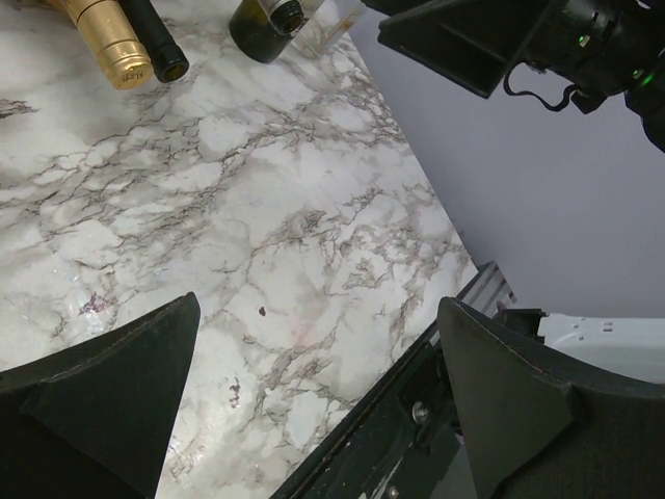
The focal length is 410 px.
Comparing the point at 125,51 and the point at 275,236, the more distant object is the point at 275,236.
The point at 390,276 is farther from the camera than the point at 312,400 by sixteen centimetres.
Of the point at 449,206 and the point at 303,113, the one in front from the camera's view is the point at 303,113.
